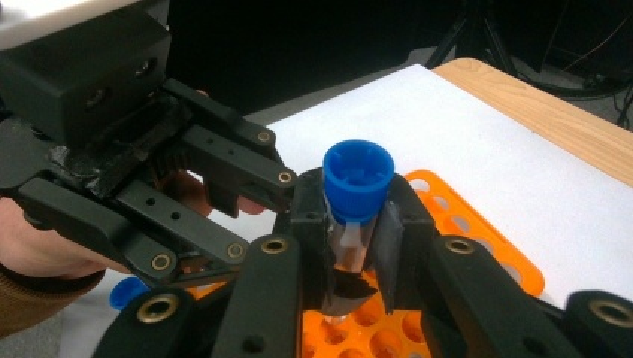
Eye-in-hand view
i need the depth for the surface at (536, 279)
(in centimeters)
Roughly 20.0 cm.
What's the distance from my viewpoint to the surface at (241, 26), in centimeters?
That's 84.8 cm.
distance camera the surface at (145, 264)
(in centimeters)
Roughly 9.8 cm.
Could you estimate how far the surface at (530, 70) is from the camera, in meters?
Roughly 1.275 m.
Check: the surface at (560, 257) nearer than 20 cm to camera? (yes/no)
no
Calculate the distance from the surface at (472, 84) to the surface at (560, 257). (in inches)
approx 11.3 in
